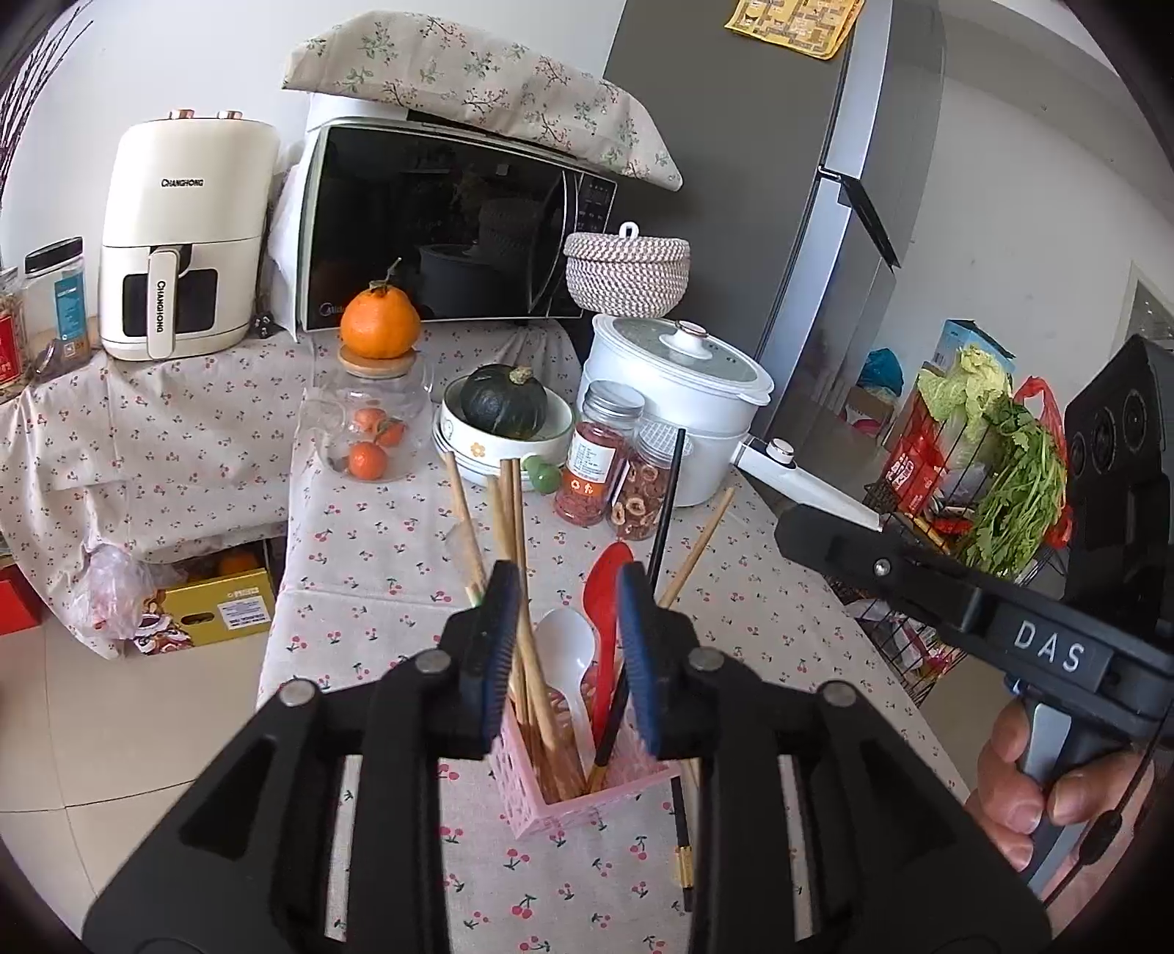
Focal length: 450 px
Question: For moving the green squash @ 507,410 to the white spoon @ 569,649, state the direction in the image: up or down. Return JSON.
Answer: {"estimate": "down"}

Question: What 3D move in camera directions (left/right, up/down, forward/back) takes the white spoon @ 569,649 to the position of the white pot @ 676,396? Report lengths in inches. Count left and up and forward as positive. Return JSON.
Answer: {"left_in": -4.3, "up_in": 6.2, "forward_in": 9.4}

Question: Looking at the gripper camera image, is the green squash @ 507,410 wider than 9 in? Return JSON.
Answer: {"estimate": false}

